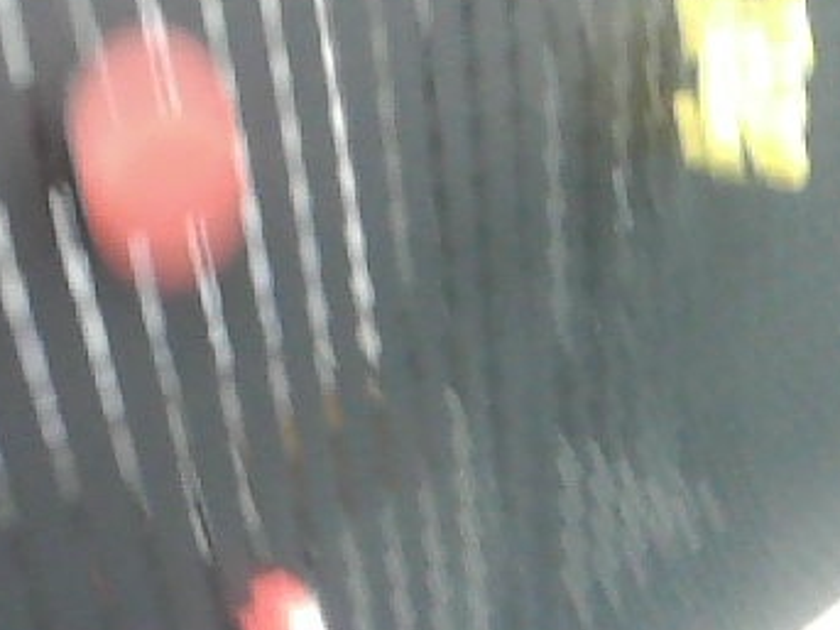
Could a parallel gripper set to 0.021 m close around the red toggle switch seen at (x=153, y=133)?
nope
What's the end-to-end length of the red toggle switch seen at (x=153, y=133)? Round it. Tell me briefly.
Roughly 0.06 m.
